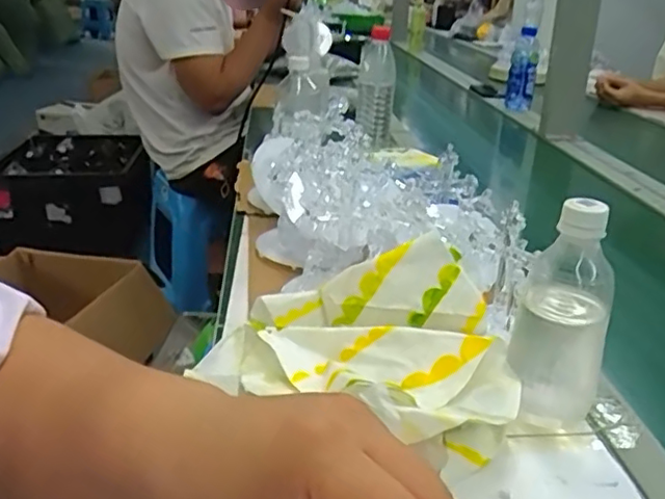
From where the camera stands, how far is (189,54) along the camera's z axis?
152.1 cm

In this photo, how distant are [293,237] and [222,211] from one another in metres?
1.002

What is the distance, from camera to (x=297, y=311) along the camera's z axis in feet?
1.814

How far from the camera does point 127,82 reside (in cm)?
167.9

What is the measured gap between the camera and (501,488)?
41.6cm

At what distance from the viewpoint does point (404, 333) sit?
48.2 centimetres

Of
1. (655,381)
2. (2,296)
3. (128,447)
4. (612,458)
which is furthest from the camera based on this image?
(655,381)

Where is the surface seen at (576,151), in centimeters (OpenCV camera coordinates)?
(50.8, -20.5, 128.5)

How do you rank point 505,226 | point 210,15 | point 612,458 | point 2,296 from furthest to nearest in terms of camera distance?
point 210,15 > point 505,226 > point 612,458 > point 2,296

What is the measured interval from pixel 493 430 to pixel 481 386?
33 millimetres

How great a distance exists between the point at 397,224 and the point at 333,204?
7.6cm

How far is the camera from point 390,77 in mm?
1121

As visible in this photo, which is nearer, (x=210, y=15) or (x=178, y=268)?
(x=210, y=15)

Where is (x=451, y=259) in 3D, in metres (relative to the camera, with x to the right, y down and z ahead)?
(0.103, 0.008, 0.539)

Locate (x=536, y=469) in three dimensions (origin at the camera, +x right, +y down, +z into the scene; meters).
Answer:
(0.143, 0.154, 0.432)

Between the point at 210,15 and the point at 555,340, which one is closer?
the point at 555,340

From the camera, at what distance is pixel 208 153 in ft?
5.507

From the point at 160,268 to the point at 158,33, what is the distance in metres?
0.740

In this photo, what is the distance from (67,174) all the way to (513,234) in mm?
2317

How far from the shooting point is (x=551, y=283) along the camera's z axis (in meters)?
0.463

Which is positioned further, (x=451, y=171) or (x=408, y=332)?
(x=451, y=171)

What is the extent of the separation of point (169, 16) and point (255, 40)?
0.672 feet

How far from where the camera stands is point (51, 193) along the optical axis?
2515 millimetres
